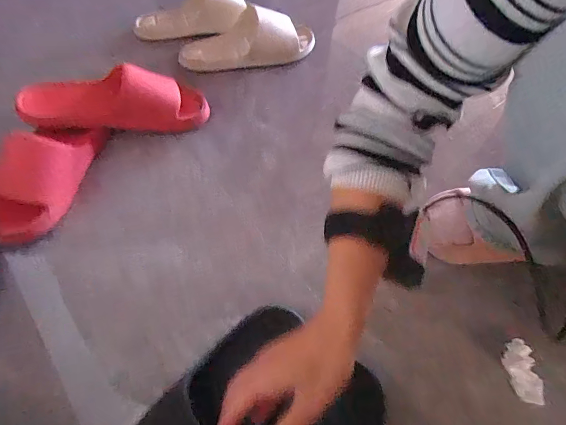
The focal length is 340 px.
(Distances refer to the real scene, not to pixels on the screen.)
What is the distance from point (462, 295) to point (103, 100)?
1.935ft

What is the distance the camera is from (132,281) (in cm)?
42.5

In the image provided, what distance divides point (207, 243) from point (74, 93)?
0.322 meters

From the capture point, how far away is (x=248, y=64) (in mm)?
688

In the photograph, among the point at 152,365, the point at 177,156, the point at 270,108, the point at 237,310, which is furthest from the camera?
the point at 270,108

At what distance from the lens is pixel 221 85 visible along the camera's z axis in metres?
0.651

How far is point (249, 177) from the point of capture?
0.530 m

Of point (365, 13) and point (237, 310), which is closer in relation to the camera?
point (237, 310)

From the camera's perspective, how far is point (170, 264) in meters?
0.448

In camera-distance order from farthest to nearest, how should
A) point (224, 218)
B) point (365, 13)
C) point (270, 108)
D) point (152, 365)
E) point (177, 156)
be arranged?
point (365, 13), point (270, 108), point (177, 156), point (224, 218), point (152, 365)

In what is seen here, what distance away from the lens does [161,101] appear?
0.551 meters

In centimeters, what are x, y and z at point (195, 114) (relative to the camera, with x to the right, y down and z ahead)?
(-14.5, -16.3, 57.2)

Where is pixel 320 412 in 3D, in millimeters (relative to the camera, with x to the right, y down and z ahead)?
(27, 146, 249)

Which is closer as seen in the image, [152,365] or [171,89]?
[152,365]

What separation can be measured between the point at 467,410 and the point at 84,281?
18.17 inches

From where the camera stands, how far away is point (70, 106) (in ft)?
1.706

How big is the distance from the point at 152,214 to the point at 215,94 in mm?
271

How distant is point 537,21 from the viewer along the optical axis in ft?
0.604

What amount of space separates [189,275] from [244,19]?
0.538 m

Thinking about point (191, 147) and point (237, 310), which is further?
point (191, 147)

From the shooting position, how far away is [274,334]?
1.243 ft

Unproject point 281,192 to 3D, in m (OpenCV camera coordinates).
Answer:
(-0.002, -0.030, 0.513)

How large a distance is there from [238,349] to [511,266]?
368 millimetres
